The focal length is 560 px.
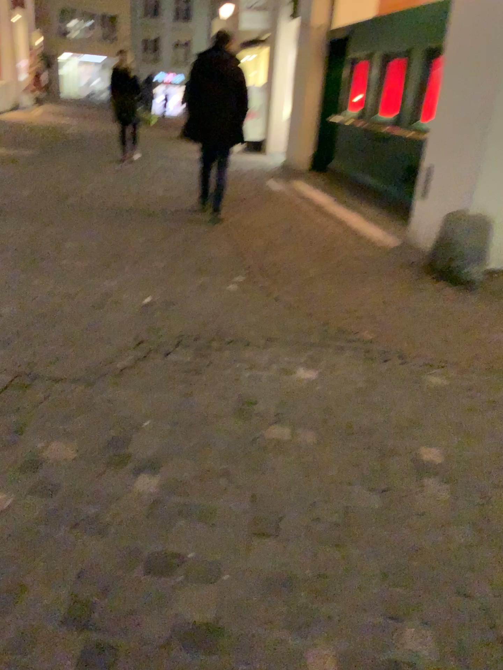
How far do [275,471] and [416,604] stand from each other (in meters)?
0.63

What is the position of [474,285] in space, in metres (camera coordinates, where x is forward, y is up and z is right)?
(4.02, 0.31, 1.62)

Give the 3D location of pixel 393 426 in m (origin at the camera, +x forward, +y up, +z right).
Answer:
(2.29, -0.41, 0.59)

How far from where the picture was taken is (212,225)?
495 centimetres

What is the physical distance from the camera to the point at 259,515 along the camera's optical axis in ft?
5.73

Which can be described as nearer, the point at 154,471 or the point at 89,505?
the point at 89,505

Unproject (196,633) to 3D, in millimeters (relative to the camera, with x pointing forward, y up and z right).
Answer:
(1363, -750, -132)

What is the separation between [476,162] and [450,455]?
3067 millimetres

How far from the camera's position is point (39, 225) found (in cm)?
441

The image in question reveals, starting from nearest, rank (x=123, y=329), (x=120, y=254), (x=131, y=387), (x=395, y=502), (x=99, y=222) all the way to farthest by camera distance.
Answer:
1. (x=395, y=502)
2. (x=131, y=387)
3. (x=123, y=329)
4. (x=120, y=254)
5. (x=99, y=222)

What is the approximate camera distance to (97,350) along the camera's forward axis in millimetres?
2615

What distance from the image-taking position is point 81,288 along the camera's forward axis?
3.30m

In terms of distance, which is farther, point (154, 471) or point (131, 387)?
point (131, 387)

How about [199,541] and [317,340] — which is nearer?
[199,541]

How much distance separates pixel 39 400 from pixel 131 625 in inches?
42.6

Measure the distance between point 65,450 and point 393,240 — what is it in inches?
148

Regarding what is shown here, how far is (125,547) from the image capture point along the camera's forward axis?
1.57 metres

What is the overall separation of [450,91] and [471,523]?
3.95m

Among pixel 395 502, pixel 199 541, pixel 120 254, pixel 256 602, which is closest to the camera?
pixel 256 602

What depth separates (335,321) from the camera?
10.6ft

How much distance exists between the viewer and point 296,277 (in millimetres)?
3883

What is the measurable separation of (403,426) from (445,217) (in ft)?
8.59

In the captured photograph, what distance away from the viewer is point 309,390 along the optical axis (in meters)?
2.49
